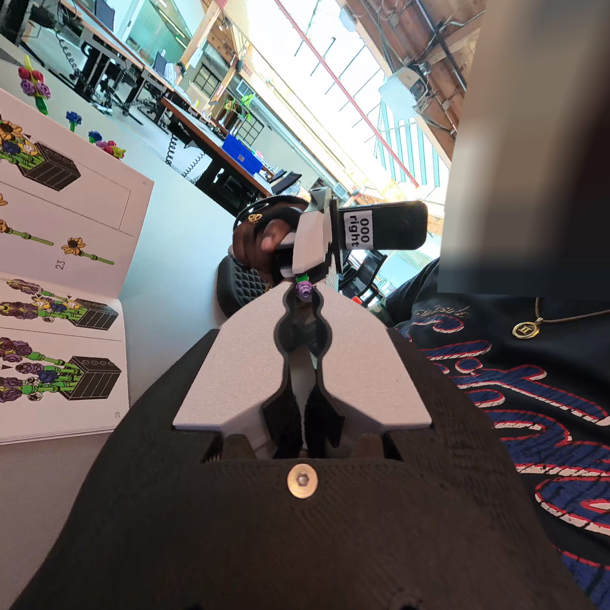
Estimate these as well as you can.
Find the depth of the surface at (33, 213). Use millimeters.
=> approximately 152 mm
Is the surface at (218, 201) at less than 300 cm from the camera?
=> yes
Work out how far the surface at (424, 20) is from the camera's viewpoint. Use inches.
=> approximately 118.6 in
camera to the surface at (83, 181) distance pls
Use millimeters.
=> approximately 171 mm
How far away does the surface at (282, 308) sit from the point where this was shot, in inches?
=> approximately 4.1 in
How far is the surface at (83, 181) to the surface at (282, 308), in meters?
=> approximately 0.175 m
